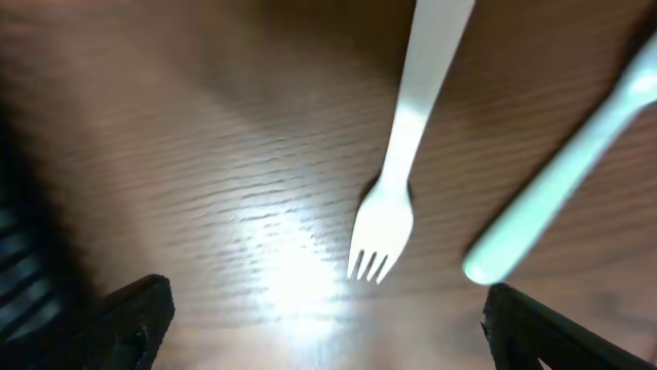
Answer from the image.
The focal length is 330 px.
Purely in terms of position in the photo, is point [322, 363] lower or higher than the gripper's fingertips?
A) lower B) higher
A

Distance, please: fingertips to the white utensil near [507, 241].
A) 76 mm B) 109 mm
B

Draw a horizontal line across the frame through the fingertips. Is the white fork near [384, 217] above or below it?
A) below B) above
B

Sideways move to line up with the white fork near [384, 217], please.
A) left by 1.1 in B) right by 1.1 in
B

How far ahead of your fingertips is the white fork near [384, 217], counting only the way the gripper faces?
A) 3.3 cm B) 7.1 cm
B

